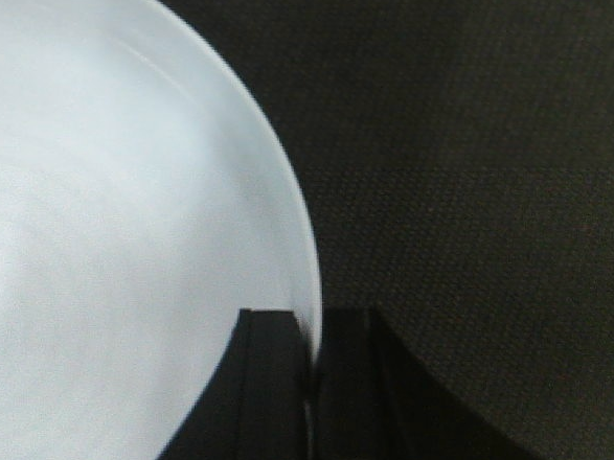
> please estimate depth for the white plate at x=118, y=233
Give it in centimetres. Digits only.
13.9
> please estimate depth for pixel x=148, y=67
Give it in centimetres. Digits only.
11.8
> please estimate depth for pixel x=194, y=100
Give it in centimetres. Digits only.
11.8
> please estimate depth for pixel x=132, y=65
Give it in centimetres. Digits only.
11.9
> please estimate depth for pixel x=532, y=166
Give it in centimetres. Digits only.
15.4
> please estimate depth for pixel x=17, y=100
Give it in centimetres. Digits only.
13.3
